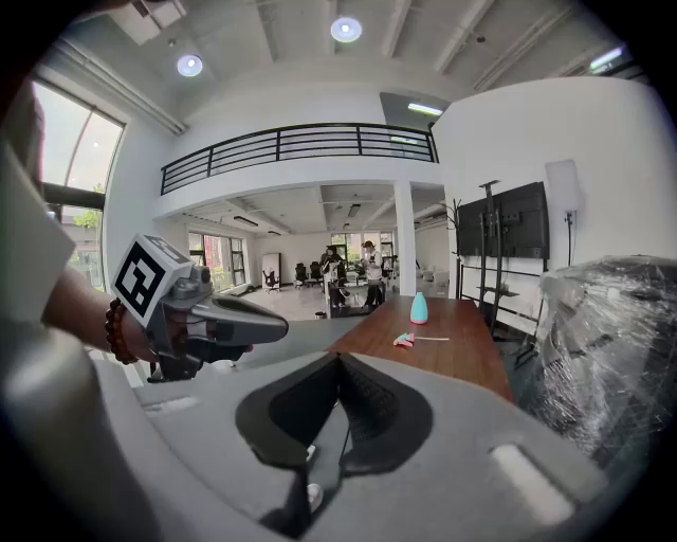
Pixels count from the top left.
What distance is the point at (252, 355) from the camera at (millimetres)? 1726
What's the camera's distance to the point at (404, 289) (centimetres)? 268.9
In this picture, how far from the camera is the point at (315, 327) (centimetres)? 244.6
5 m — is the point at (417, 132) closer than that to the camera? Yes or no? Yes.
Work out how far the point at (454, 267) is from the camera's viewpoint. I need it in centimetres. 248.2
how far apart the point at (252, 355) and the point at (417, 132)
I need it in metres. 4.830
